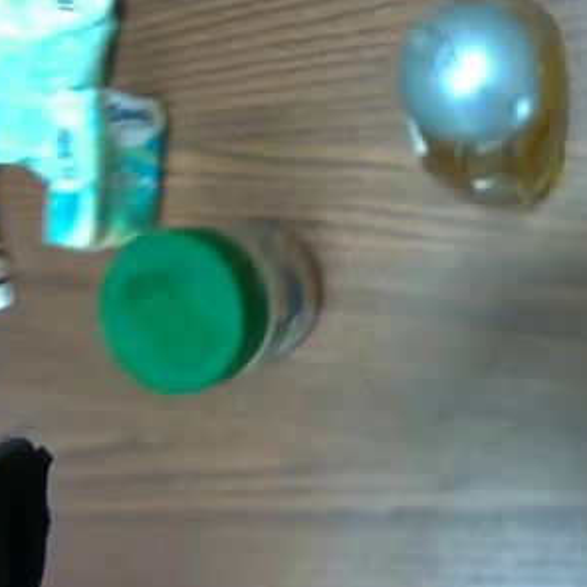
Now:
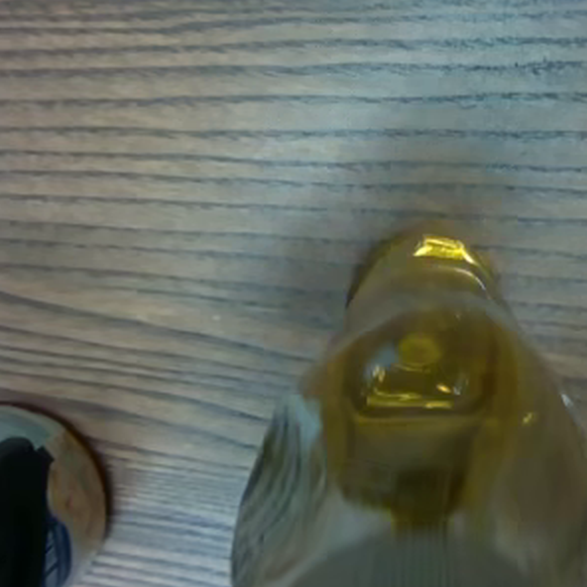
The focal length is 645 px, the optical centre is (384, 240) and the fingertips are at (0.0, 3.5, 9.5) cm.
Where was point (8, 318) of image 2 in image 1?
[249, 169]
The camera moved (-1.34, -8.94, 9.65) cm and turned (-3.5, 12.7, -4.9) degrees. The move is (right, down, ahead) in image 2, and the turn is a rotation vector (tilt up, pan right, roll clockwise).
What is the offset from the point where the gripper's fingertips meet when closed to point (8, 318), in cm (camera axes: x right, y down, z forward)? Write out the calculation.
Same point in image 1: (249, 169)
Lens distortion: small
Without the rotation = (249, 169) rotated by (3.5, -12.7, 4.9) degrees = (97, 103)
Disparity in y = 103 - 318 = -215 px
Pixels from centre = 103 - 240 = -137 px
Depth = (focal length * move down - pixels from centre * move ahead) / disparity = (645 * (-8.94) - (-137) * 9.65) / (-215) = (-5766.3 - (-1322.05)) / (-215) = -4444.25 / (-215) = 20.7 cm
Right of the camera = (x - centre x) * depth / focal length = (8 - 384) * 20.7 / 645 = -12.1 cm
Down from the camera = (y - centre y) * depth / focal length = (318 - 240) * 20.7 / 645 = 2.5 cm
Offset = (right, down, depth) - fingertips = (-12.1, 2.5, 20.7) - (0.0, 3.5, 9.5) = (-12.1, -1.0, 11.2) cm
Between the fingers? no
